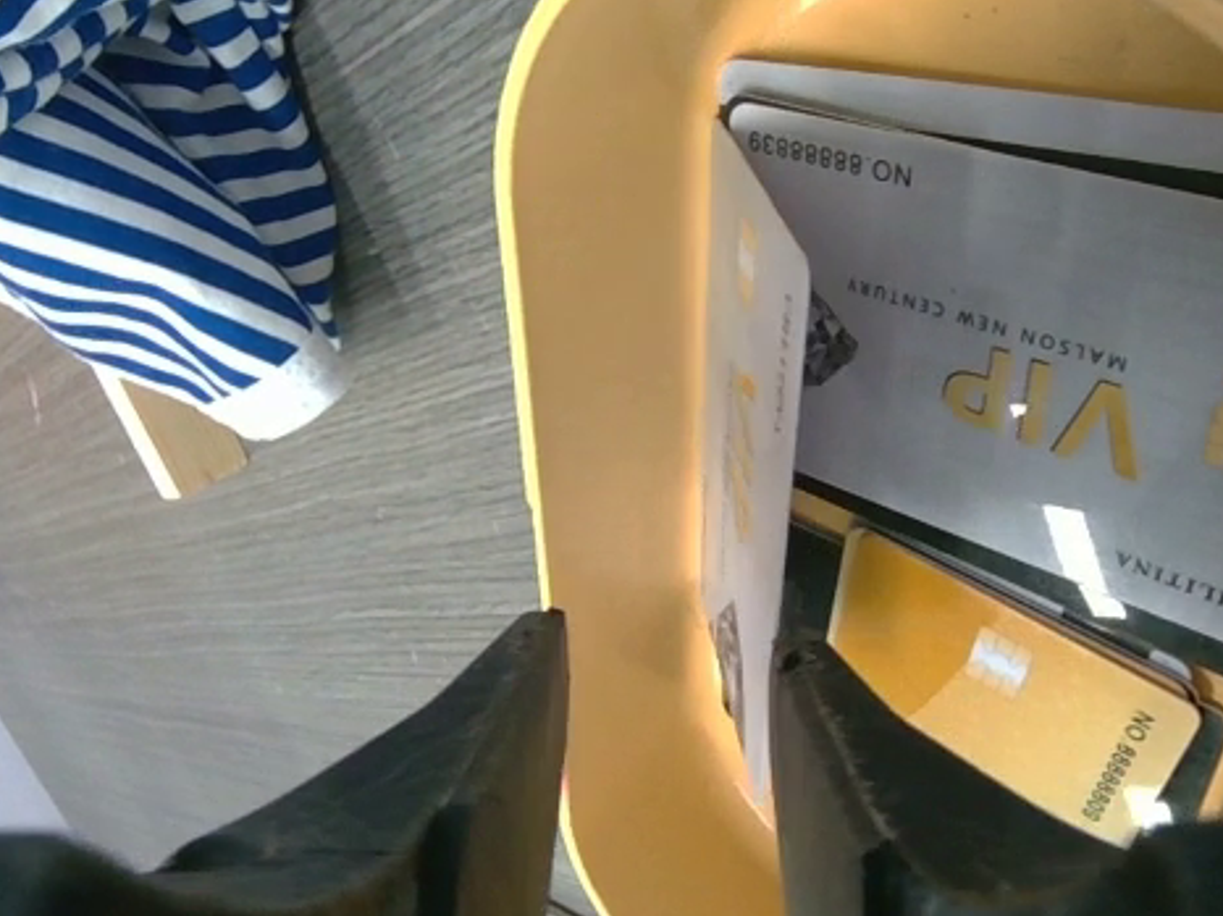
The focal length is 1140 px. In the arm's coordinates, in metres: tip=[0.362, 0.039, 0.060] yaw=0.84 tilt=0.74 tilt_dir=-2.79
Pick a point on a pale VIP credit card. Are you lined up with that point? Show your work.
Pale VIP credit card: at (1090, 400)
Where the gripper would land if it went straight down: (804, 536)
Offset right in the image: about 0.038 m
Offset up in the image: about 0.034 m
Image right, in the arm's axes = (cos(yaw), sin(yaw)) = (cos(0.84), sin(0.84)) = (0.667, 0.745)
Image up, in the arm's axes = (-sin(yaw), cos(yaw)) = (-0.745, 0.667)
Move = offset right * image right + offset up * image up = 0.038 * (0.667, 0.745) + 0.034 * (-0.745, 0.667) = (0.000, 0.051) m
Goal = tip + move = (0.362, 0.039) + (0.000, 0.051) = (0.362, 0.090) m
Length of the move = sqrt(0.000^2 + 0.051^2) = 0.051 m
Lined up (within 0.02 m)? 0.051 >= 0.02, so no
